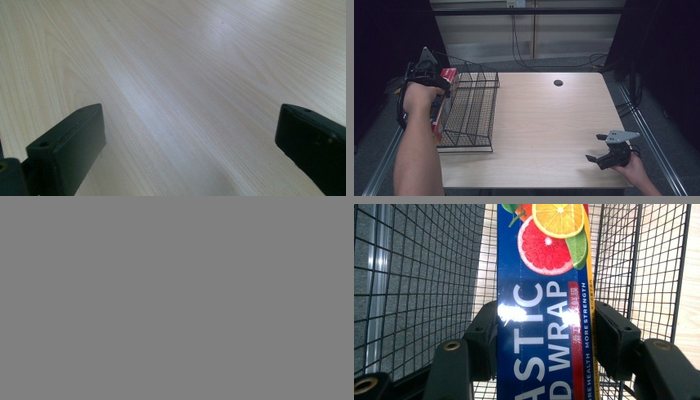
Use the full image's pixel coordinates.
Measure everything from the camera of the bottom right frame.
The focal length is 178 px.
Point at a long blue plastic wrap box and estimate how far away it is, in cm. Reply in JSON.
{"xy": [543, 305], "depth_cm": 7.2}
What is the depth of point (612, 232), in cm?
30.4
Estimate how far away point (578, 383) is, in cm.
7.1
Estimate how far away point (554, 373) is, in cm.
7.0
